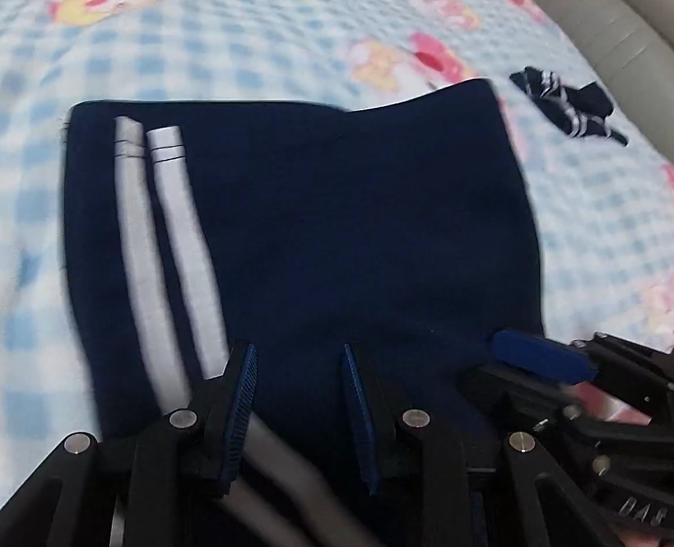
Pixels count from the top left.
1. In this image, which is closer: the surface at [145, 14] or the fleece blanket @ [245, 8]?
The surface at [145, 14]
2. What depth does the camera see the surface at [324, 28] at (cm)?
25.5 cm
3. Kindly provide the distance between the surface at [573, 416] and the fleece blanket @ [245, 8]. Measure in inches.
13.0 in
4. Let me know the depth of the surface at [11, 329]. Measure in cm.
7.6 cm
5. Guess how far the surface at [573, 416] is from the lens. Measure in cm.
9.1 cm
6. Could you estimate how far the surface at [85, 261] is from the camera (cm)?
9.4 cm
